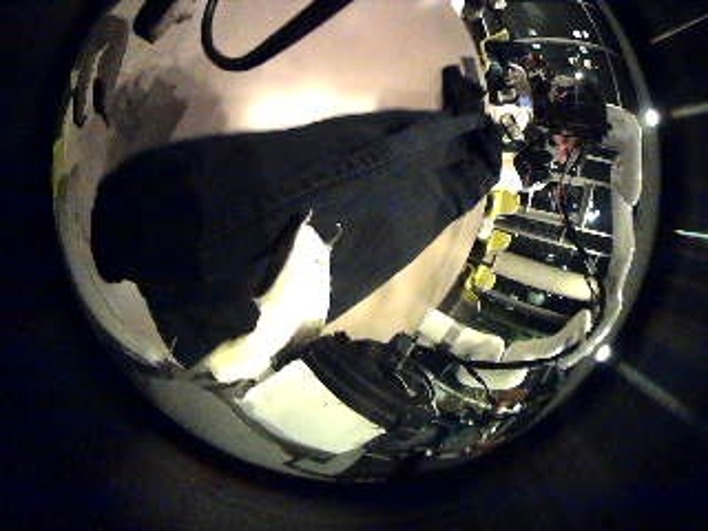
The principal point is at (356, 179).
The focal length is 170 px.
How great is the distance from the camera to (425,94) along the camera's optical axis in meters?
0.199

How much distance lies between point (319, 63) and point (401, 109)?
0.099 meters

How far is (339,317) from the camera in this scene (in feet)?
0.522

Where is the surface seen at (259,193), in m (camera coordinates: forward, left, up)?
(0.094, 0.060, -0.009)

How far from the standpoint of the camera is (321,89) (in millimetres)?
119

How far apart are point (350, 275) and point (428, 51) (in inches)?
12.07

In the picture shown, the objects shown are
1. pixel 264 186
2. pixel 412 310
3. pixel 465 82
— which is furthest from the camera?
pixel 412 310

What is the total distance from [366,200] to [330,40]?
0.143m

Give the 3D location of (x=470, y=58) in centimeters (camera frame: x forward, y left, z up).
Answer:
(31.2, -29.0, 30.9)

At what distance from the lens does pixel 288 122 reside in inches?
4.26

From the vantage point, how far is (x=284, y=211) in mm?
104

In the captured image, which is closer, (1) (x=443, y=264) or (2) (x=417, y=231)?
(2) (x=417, y=231)

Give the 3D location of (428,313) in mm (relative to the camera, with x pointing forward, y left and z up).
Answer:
(341, -187, -352)

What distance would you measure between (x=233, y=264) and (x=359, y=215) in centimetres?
10.4

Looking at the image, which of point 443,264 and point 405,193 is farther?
point 443,264

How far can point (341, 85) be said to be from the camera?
0.421 ft

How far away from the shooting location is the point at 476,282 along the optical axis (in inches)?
98.59

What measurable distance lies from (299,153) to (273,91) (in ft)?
0.156

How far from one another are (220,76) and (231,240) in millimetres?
104

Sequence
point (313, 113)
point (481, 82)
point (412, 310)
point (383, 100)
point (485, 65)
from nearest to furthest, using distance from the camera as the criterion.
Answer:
point (313, 113)
point (383, 100)
point (412, 310)
point (481, 82)
point (485, 65)

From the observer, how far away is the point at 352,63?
131 mm

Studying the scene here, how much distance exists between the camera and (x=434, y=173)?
210 mm

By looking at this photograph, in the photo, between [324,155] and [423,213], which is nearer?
[324,155]
